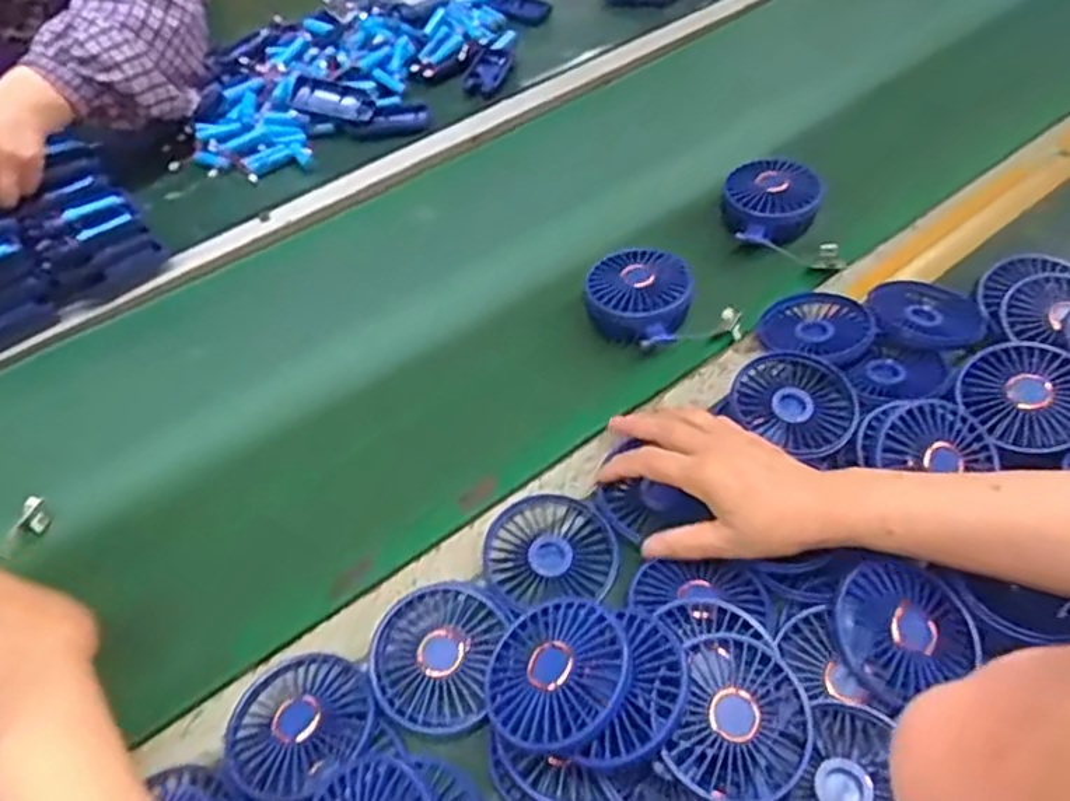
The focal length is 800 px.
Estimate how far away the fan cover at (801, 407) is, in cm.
59.3
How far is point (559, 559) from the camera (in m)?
0.54
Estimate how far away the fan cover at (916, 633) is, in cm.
47.0
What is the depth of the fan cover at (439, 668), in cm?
49.5
